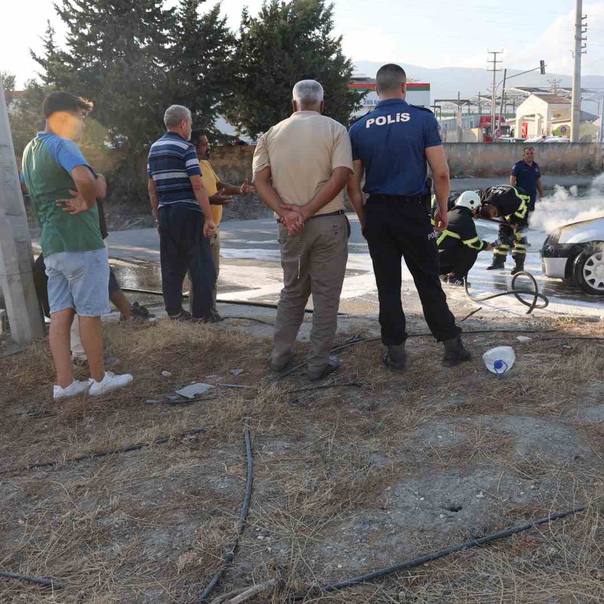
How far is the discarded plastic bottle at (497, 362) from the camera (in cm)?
408.6
